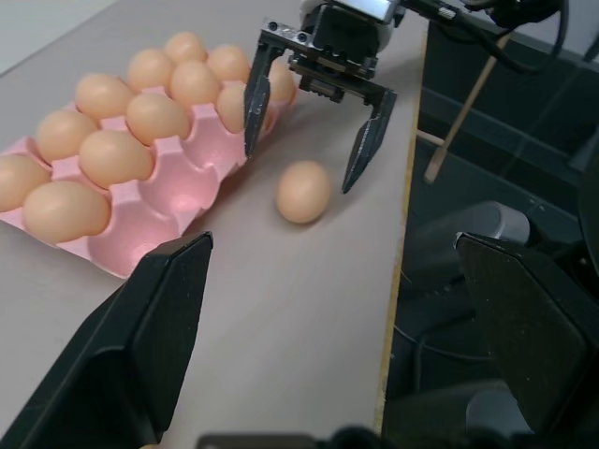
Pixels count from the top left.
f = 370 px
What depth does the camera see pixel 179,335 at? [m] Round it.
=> 0.08 metres
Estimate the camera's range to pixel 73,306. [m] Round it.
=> 0.21 metres
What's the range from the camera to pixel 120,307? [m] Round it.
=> 0.06 metres
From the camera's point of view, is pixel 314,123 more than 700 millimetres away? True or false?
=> false
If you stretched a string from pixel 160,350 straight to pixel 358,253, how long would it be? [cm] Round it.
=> 20 centimetres
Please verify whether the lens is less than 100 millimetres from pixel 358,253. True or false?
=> false
